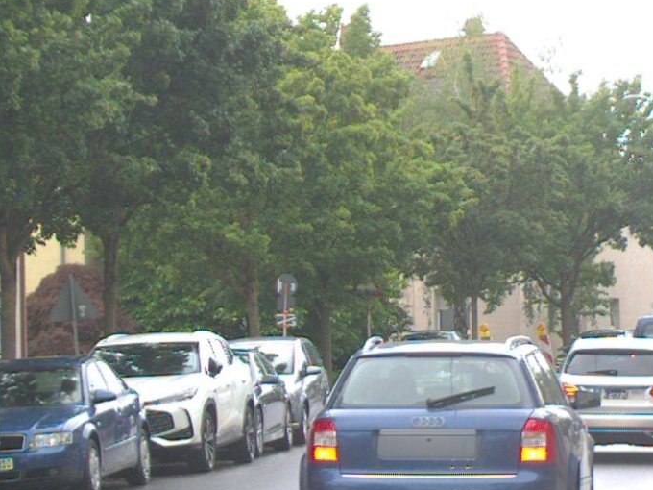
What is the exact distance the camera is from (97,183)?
4272 centimetres

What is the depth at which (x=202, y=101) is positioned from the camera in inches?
1682

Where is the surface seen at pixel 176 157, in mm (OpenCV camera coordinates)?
(-1878, -1086, 41129)

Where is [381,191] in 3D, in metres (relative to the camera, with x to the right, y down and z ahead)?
(1.04, -0.99, 62.37)

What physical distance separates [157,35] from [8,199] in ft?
20.4

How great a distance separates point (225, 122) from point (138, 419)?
9497 millimetres

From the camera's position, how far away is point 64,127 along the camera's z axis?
1394 inches

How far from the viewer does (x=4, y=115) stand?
34.9 m

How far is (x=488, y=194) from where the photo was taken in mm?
70456

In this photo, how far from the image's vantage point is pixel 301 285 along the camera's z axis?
222ft

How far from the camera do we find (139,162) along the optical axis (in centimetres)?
4151

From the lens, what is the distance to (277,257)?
208 feet

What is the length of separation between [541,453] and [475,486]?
437mm

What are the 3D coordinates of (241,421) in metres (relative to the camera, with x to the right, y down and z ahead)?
(-1.01, 2.07, 38.85)

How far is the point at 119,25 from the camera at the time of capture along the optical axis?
135ft

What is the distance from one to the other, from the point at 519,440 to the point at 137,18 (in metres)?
18.2
